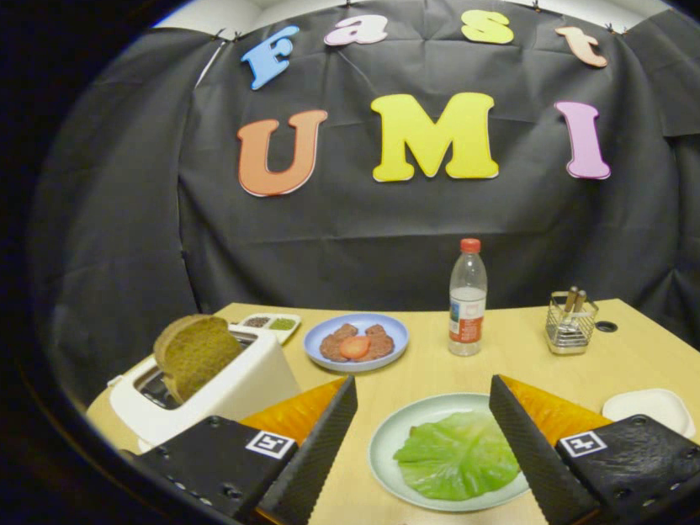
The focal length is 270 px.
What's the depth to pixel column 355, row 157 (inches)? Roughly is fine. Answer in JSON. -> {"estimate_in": 29}
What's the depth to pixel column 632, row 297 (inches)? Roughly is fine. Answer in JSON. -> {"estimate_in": 21}
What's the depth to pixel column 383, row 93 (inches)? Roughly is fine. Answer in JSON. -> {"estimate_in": 26}
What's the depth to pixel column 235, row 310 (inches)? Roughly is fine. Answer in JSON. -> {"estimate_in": 30}
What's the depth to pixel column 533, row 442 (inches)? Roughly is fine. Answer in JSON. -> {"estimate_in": 2}
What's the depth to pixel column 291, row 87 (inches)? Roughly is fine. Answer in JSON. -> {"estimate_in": 29}
